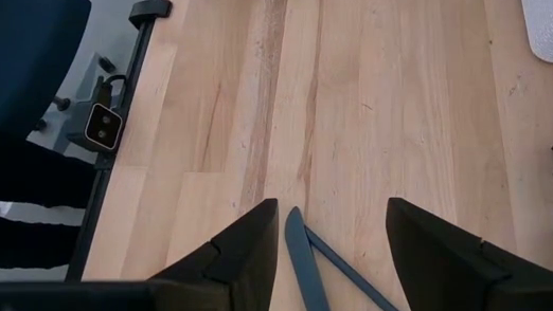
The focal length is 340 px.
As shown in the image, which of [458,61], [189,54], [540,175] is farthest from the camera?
[189,54]

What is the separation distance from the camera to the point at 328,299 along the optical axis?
306 millimetres

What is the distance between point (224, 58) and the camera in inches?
16.87

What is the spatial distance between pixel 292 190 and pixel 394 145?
0.373ft

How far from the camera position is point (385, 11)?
400 millimetres

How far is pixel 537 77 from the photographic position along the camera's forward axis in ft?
1.08

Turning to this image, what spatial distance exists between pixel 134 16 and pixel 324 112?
0.32 metres

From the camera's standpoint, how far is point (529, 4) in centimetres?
33.9

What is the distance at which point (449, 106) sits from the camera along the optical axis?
341mm

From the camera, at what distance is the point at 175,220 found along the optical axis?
0.37 meters

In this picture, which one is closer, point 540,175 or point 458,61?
point 540,175

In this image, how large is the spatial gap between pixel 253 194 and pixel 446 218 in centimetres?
18.9

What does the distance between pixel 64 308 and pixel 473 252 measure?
6.8cm

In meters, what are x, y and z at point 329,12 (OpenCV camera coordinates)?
(0.067, -0.178, 0.417)

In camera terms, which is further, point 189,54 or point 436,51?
point 189,54

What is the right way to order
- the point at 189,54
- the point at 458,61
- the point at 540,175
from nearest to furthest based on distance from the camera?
the point at 540,175, the point at 458,61, the point at 189,54

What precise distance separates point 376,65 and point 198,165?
0.23 meters

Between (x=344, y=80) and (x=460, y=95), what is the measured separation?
122 millimetres

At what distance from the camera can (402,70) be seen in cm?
36.7

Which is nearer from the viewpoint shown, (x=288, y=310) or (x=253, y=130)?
(x=288, y=310)

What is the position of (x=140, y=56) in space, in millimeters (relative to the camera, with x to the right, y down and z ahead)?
(-180, -132, 463)

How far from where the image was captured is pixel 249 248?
7.1 centimetres

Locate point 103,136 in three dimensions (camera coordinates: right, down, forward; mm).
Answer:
(-194, -21, 394)
